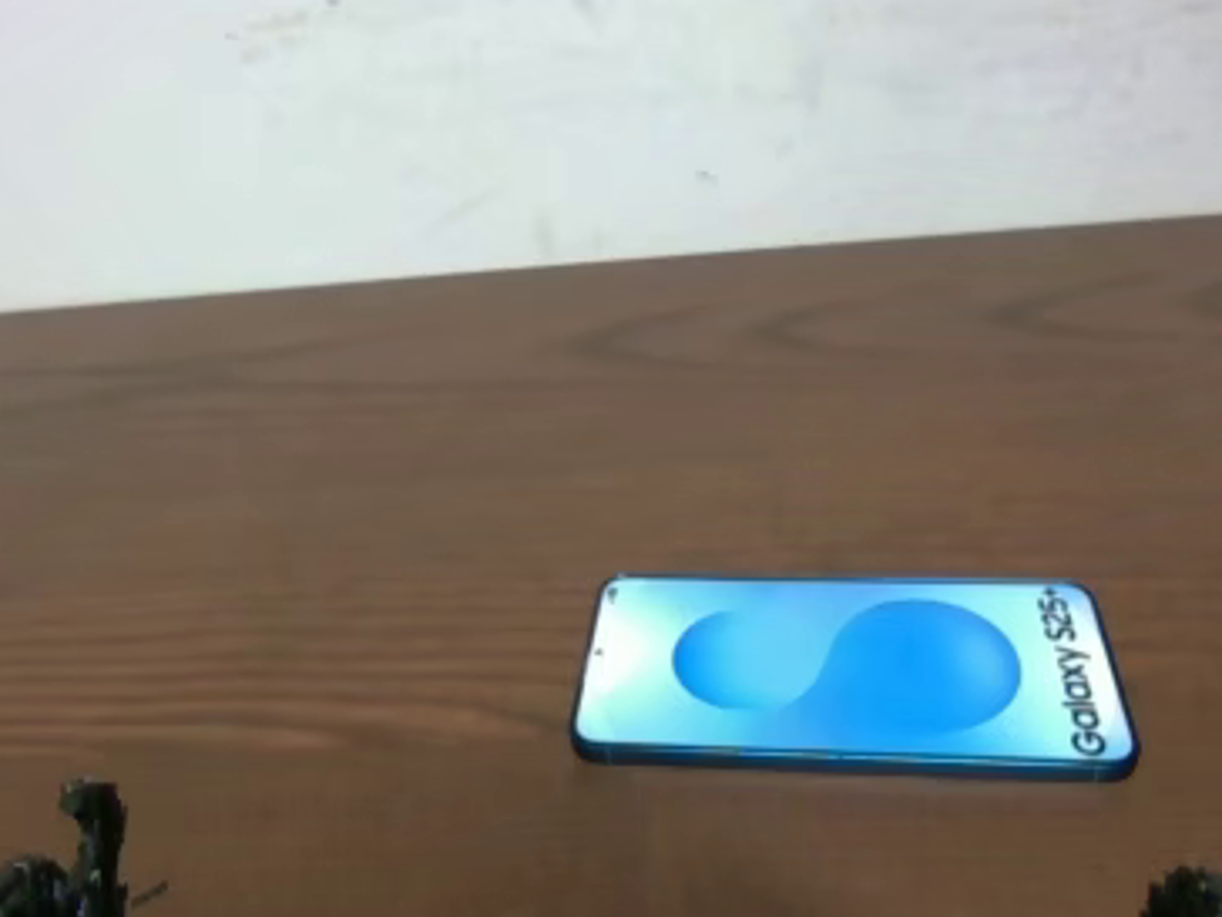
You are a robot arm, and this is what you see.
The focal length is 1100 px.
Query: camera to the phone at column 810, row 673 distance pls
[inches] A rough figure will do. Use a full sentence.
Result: The camera is separated from the phone at column 810, row 673 by 13 in.
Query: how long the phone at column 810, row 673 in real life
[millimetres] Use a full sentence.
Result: The estimate for the length of the phone at column 810, row 673 is 158 mm.
